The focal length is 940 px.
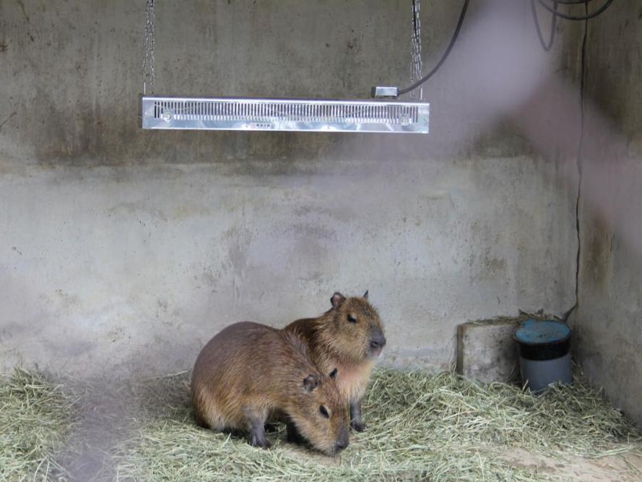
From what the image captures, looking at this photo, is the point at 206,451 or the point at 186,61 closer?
the point at 206,451

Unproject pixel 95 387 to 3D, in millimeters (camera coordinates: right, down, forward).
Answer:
(-1414, 920, 5930)

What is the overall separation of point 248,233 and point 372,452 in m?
1.72

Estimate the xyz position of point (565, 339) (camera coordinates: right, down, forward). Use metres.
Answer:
(1.60, 0.64, 6.16)

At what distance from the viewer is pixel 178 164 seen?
6.02 metres

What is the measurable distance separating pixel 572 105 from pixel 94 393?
3.68 m

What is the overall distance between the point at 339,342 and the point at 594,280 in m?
1.90

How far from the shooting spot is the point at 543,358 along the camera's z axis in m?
6.16

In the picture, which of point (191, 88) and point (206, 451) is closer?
point (206, 451)

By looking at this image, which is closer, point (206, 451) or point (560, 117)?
point (206, 451)

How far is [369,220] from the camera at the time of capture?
20.8 feet

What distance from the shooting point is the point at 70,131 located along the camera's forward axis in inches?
231

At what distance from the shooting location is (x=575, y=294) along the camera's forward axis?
259 inches

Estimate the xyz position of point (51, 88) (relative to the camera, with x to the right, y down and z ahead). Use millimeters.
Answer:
(-1653, -935, 5798)

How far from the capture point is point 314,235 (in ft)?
20.6

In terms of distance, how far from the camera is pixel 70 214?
233 inches

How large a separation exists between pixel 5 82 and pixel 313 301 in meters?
2.39

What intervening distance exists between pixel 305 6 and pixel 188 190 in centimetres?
140

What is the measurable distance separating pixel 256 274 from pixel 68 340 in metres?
1.26

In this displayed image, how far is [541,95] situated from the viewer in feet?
21.3

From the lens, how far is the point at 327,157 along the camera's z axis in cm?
622
